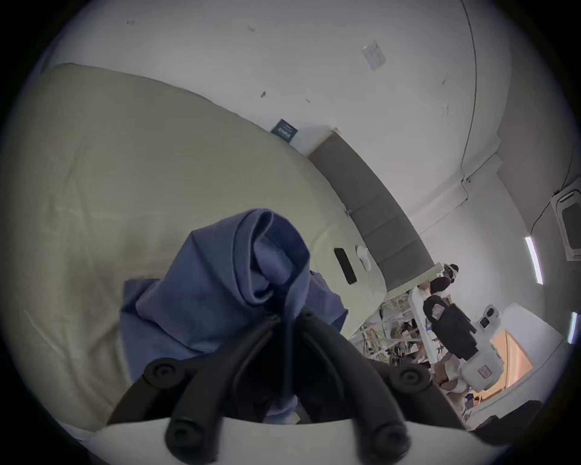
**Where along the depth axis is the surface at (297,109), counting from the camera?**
I'd say 38.3 inches.

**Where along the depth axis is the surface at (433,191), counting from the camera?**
I'd say 127.7 inches.

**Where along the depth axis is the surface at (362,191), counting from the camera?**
I'd say 37.1 inches.

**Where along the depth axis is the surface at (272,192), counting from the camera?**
I'd say 21.1 inches.

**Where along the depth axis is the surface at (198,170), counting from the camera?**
I'd say 13.6 inches.

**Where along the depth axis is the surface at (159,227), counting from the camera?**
I'd say 8.6 inches.

